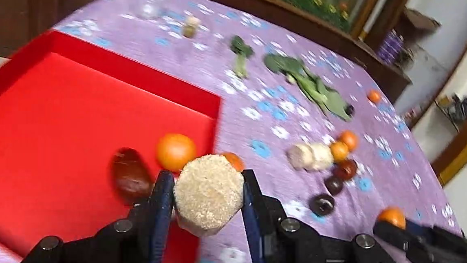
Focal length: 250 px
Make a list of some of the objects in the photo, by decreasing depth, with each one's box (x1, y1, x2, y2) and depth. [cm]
- green broccoli: [230, 36, 254, 78], 47.7 cm
- green leafy vegetable: [263, 53, 351, 121], 46.2 cm
- dark purple round fruit: [333, 159, 357, 181], 28.2 cm
- dark purple round fruit: [324, 174, 344, 196], 26.3 cm
- dark purple round fruit: [308, 194, 335, 216], 23.4 cm

